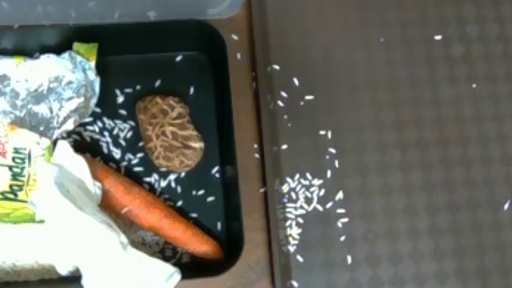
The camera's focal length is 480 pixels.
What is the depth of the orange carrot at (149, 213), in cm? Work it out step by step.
Actual size ~ 10.2 cm
Edges: (97, 182), (221, 257)
Apparent size = sqrt((221 - 97)**2 + (257 - 182)**2) = 145 px
Distance = focal length * actual size / apparent size = 480 * 10.2 / 145 = 33.8 cm
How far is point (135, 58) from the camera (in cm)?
38.4
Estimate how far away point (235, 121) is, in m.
0.382
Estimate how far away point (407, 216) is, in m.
0.378
